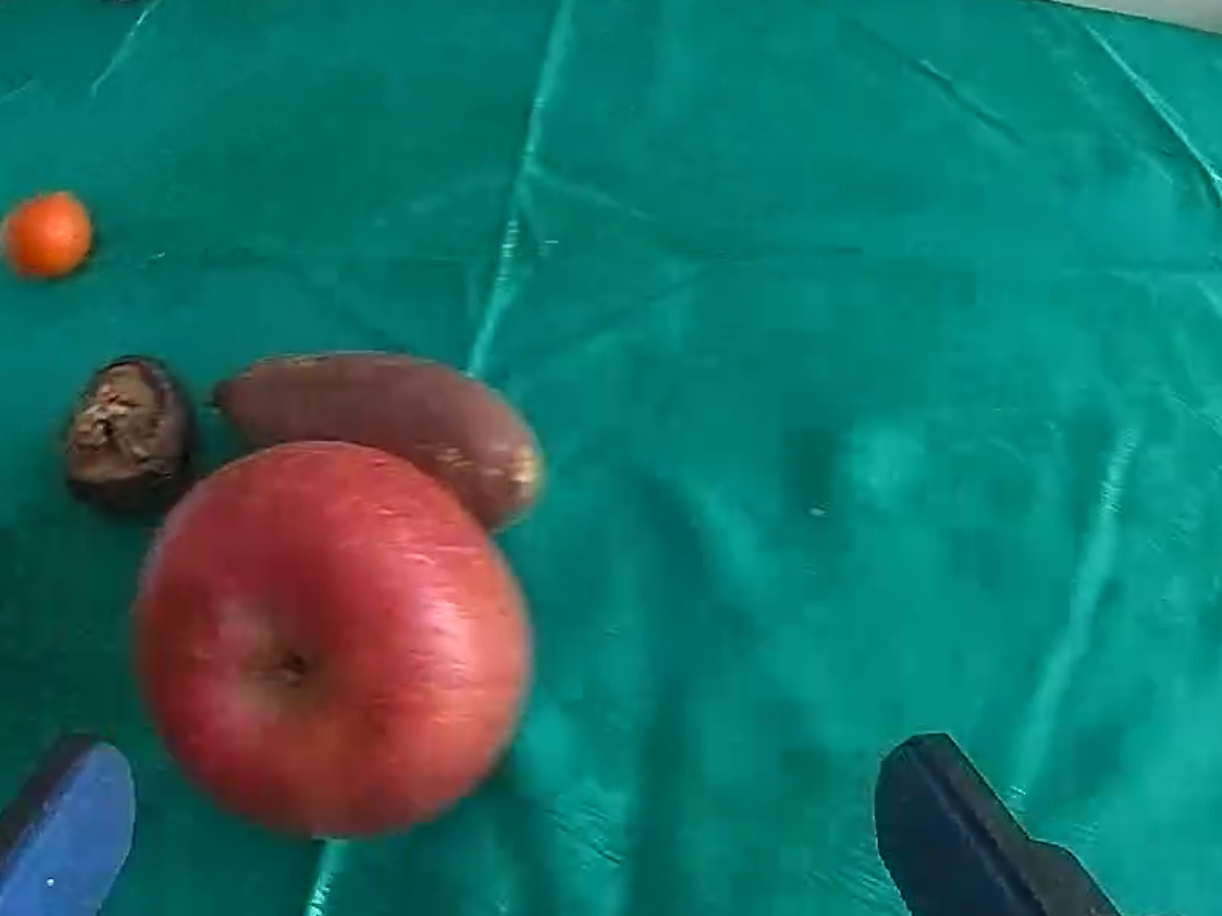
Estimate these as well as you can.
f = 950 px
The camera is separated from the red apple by 5.3 inches.
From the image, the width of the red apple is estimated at 2.4 inches.
